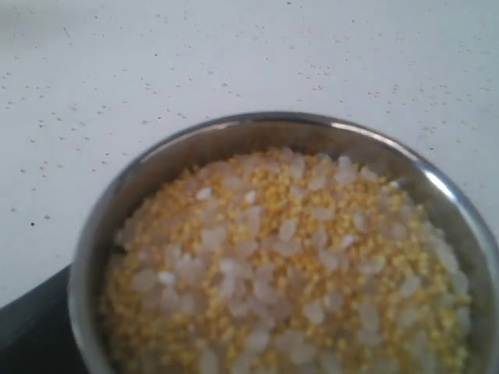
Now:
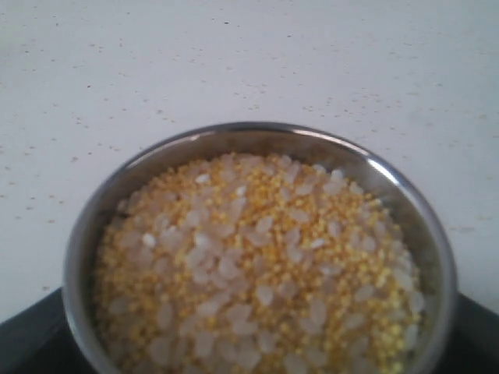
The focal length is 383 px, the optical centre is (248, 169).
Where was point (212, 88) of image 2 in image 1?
[274, 67]
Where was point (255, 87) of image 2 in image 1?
[318, 70]
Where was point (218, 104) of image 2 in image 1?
[281, 83]
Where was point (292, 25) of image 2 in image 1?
[357, 11]
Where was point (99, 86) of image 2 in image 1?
[164, 58]
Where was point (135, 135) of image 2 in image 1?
[199, 107]
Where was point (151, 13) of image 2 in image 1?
out of view
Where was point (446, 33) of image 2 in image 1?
out of view
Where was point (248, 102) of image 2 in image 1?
[311, 84]
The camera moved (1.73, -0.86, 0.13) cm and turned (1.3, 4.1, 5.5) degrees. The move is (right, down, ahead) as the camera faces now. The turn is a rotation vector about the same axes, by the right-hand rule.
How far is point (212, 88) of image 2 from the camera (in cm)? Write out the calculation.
Match in image 1: (274, 67)
Lens distortion: small
With the camera's turn undone = (274, 67) rotated by (-1.3, -4.1, -5.5) degrees = (237, 76)
Shift in x = 237 - 212 = 25 px
Pixels from centre = 237 - 248 = -11 px
Depth = (focal length * move right - pixels from centre * move ahead) / shift = (383 * 1.73 - (-11) * 0.13) / 25 = (662.59 - (-1.43)) / 25 = 664.02 / 25 = 26.6 cm
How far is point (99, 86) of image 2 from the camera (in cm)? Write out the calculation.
Match in image 1: (164, 58)
Lens distortion: small
With the camera's turn undone = (164, 58) rotated by (-1.3, -4.1, -5.5) degrees = (125, 75)
Shift in x = 125 - 99 = 26 px
Pixels from centre = 125 - 248 = -123 px
Depth = (focal length * move right - pixels from centre * move ahead) / shift = (383 * 1.73 - (-123) * 0.13) / 26 = (662.59 - (-15.99)) / 26 = 678.58 / 26 = 26.1 cm
